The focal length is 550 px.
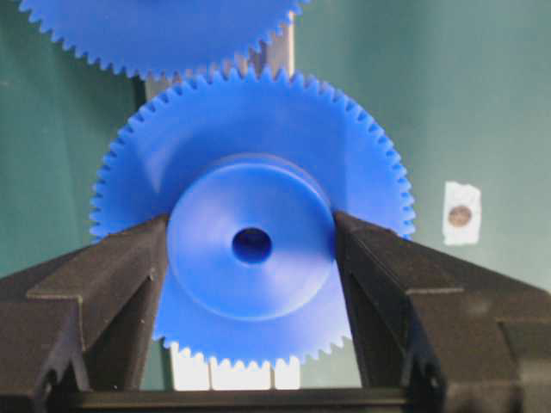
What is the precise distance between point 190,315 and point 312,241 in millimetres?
49

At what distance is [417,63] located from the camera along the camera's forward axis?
0.818 feet

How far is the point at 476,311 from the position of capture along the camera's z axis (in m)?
0.090

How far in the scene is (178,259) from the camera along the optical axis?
0.160 meters

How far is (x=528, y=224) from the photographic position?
275 mm

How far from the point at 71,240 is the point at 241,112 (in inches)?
6.26

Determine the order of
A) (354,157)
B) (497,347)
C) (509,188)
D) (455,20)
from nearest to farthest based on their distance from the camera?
1. (497,347)
2. (354,157)
3. (455,20)
4. (509,188)

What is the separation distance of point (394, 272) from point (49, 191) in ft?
0.695

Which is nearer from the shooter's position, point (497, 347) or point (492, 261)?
point (497, 347)

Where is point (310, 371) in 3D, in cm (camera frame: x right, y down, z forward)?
(2.5, 9.4, 30.4)

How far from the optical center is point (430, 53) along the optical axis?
24.8 cm

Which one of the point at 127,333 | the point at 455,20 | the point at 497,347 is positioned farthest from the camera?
the point at 455,20

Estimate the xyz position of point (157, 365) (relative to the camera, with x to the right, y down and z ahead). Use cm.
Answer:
(-6.0, 9.0, 30.4)

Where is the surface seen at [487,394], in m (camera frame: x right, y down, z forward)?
(0.030, 0.026, 0.073)

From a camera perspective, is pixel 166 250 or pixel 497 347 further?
pixel 166 250

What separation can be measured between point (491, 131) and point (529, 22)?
5.1 cm

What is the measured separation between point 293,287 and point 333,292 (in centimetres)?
1.5

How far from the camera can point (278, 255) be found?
0.161m

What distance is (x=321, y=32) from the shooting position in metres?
0.245

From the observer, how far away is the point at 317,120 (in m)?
0.160

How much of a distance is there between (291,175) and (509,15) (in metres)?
0.155

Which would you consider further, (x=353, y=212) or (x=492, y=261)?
(x=492, y=261)

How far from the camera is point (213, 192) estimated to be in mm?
154
